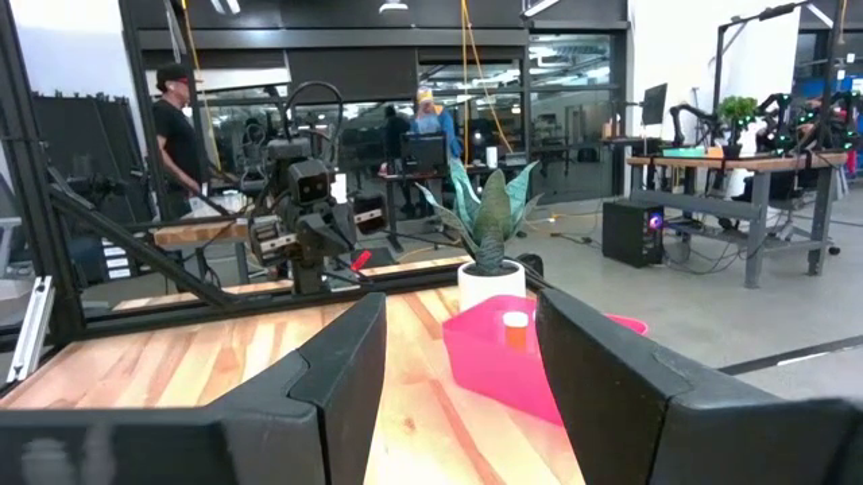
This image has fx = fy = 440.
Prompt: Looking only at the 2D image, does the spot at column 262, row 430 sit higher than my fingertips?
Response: no

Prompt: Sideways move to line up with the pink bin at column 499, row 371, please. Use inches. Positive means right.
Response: +2.3

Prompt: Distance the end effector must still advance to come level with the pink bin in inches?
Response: 10.4

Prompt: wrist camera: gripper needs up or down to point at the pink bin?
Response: down

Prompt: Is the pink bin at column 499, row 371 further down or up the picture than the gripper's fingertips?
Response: down

